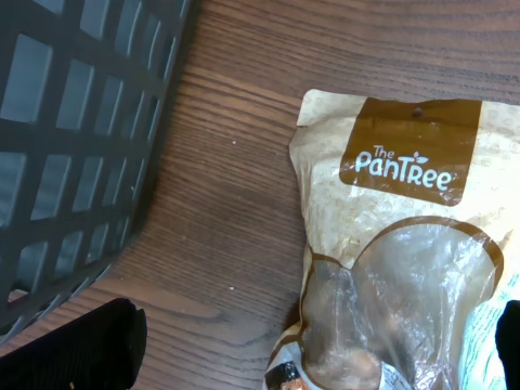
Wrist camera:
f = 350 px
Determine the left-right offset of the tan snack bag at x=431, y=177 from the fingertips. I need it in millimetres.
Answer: Right by 68 millimetres.
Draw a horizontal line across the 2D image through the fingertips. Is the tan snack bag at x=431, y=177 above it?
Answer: Yes.
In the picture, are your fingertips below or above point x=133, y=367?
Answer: Above.
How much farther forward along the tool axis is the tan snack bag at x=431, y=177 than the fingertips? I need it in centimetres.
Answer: 10.9 centimetres.
